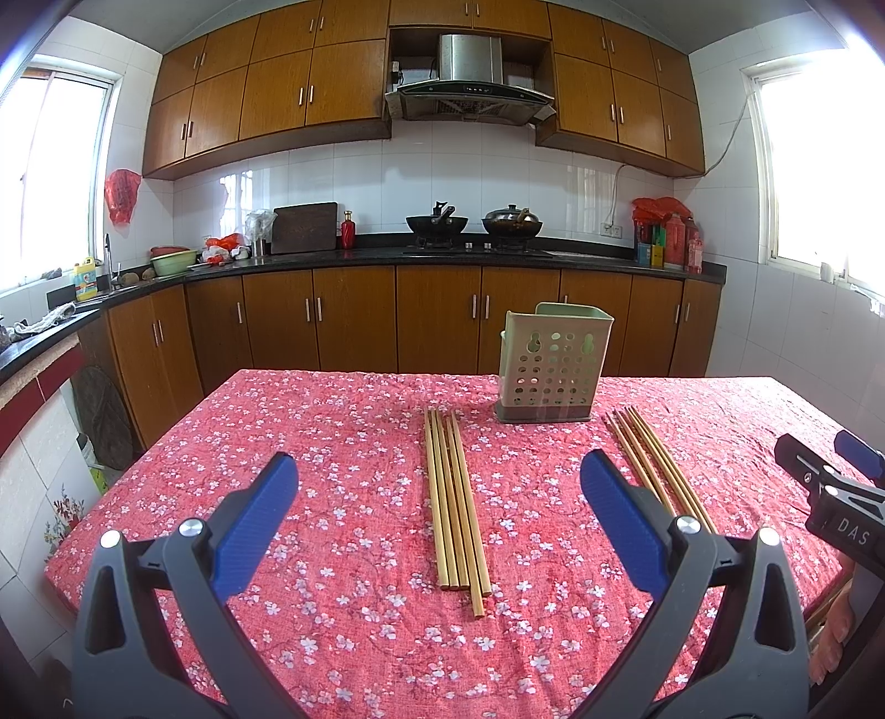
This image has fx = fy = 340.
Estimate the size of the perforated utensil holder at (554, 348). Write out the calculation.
Physical size ≈ 16.0 cm
Opposite edges: (549, 422), (559, 303)
Size in the image = √((559 − 549)² + (422 − 303)²) = 119 px
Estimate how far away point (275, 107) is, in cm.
129.4
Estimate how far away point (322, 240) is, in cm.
187.3
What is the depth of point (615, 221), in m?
1.972
